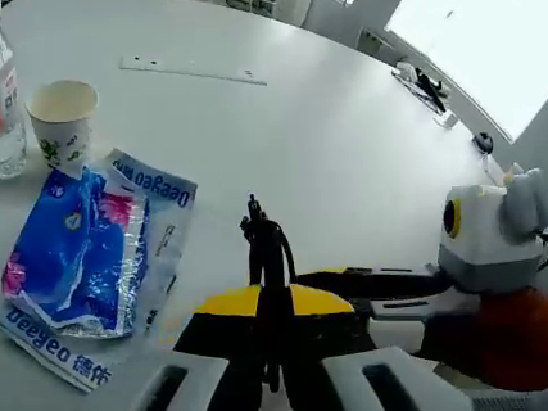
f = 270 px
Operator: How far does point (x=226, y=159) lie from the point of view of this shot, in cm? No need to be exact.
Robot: That's 33cm.
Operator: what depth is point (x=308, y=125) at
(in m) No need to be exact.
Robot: Close to 0.47m.
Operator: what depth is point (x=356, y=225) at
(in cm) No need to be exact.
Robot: Roughly 36cm.
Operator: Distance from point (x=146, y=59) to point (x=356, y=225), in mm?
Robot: approx 443mm
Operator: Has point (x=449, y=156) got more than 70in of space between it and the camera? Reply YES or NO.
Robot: NO
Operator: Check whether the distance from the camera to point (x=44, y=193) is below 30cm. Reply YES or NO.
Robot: YES
